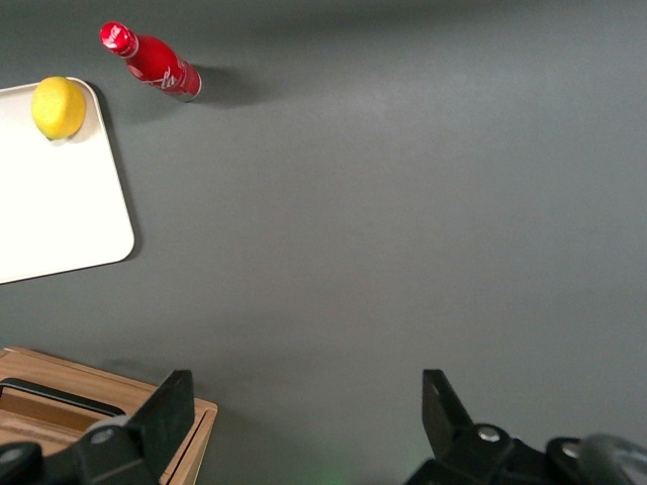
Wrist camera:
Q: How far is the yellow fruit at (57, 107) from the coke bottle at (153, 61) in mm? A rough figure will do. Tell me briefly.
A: My estimate is 176 millimeters.
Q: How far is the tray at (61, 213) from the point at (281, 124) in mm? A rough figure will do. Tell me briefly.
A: My estimate is 351 millimeters.
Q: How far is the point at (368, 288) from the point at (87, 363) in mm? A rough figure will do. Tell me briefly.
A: My estimate is 450 millimeters.
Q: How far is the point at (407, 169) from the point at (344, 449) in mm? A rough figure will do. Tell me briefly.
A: My estimate is 454 millimeters.
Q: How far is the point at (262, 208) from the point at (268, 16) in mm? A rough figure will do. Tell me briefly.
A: My estimate is 271 millimeters.
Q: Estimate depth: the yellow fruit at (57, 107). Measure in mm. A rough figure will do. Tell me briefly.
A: The camera is 505 millimeters from the yellow fruit at (57, 107).
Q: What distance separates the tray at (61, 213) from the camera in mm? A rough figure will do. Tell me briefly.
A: I'd say 570 millimeters.
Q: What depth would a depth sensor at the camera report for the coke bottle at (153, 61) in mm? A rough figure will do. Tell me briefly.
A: Somewhere near 433 millimeters.
